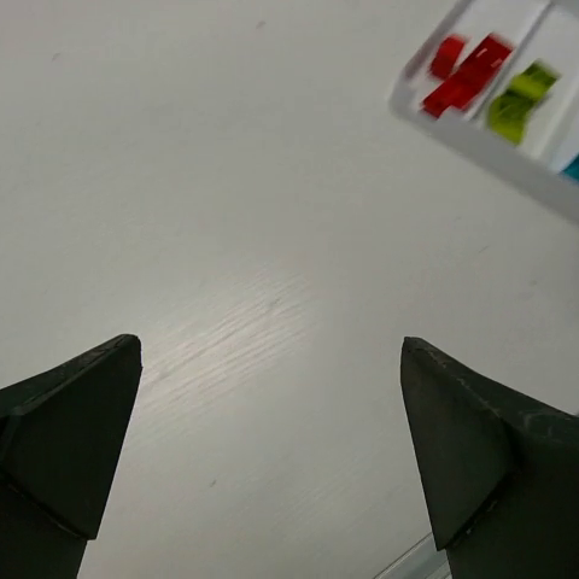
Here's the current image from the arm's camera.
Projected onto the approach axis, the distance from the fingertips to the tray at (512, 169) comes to 0.291 m.
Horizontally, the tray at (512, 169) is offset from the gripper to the right.
